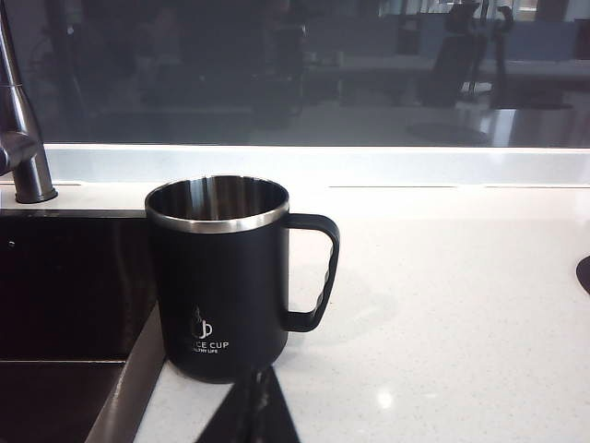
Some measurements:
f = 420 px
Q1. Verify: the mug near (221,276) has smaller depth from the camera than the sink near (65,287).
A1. Yes

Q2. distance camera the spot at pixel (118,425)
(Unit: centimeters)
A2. Around 22.1 cm

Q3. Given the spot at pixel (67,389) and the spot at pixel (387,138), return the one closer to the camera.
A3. The spot at pixel (67,389)

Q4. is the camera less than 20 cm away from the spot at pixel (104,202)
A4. No

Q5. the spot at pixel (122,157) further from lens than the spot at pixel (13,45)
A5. Yes

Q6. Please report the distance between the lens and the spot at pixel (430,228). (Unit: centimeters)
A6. Around 48.1 cm

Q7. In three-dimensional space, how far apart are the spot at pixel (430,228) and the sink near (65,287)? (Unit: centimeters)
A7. Around 43.9 cm

